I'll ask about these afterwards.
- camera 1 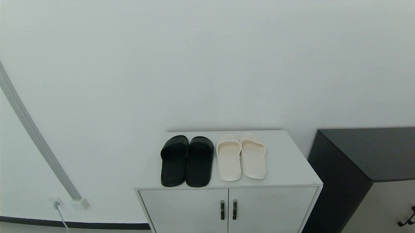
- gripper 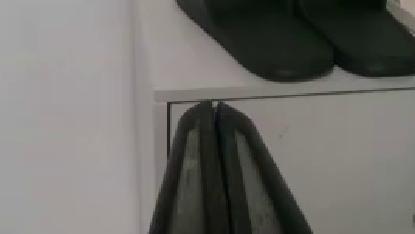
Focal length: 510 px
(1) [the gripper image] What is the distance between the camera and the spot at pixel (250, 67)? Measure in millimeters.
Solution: Roughly 274 mm.
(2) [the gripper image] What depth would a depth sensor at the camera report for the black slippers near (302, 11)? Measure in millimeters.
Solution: Close to 324 mm.
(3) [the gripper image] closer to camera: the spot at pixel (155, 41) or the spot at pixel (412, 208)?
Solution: That's the spot at pixel (155, 41).
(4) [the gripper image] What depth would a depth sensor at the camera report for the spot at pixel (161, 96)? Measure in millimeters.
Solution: It's 261 mm away.
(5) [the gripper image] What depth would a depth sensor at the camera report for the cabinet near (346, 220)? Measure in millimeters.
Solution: Maybe 347 mm.
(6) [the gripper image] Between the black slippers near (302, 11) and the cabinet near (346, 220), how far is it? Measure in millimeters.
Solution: roughly 143 mm
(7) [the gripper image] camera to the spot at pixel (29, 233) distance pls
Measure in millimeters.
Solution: Around 586 mm.
